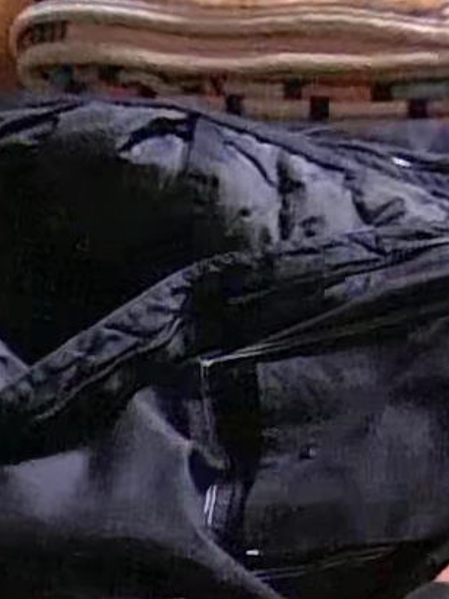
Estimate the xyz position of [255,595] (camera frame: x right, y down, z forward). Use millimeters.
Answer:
(18, 175, 481)

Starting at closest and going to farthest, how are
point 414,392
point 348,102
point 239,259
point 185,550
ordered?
1. point 185,550
2. point 414,392
3. point 239,259
4. point 348,102

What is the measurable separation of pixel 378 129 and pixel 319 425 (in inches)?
12.19

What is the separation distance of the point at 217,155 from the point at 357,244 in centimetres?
12.4

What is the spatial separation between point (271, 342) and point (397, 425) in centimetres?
11.0

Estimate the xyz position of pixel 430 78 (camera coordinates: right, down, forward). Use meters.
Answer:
(0.191, -0.201, 0.804)

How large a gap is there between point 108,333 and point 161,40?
0.396 meters

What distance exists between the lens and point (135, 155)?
0.649m

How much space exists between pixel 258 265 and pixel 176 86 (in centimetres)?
33.5

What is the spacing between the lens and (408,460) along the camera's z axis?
517 mm

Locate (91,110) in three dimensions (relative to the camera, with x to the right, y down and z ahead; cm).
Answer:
(-9.7, -13.6, 65.8)

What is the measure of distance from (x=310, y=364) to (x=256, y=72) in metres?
0.368

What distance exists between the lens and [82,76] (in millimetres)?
890

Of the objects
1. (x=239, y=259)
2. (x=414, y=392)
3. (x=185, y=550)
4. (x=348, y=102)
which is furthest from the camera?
(x=348, y=102)

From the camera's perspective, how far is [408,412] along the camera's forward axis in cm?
53.7

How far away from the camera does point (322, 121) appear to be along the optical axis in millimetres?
832

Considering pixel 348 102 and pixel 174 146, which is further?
pixel 348 102

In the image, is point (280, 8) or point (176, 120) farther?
point (280, 8)

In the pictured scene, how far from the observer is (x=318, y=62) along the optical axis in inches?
32.65

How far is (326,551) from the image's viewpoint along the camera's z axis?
1.627 feet

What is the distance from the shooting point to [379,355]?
1.872 ft

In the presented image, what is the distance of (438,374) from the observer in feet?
1.787

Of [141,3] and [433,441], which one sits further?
[141,3]
